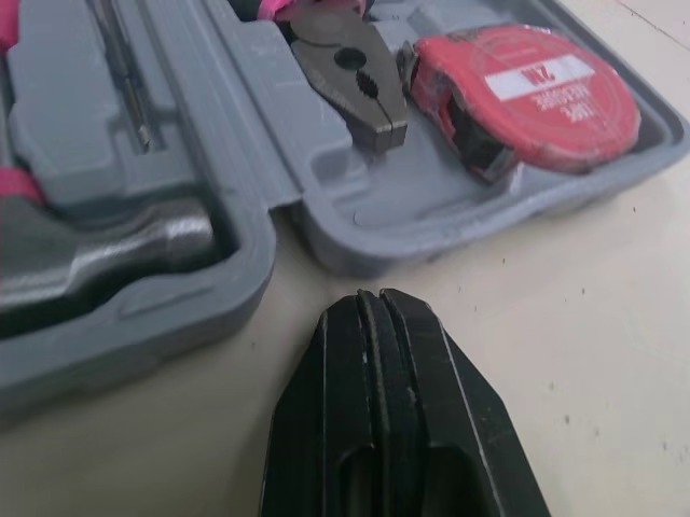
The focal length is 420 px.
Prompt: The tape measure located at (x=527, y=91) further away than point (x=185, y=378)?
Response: yep

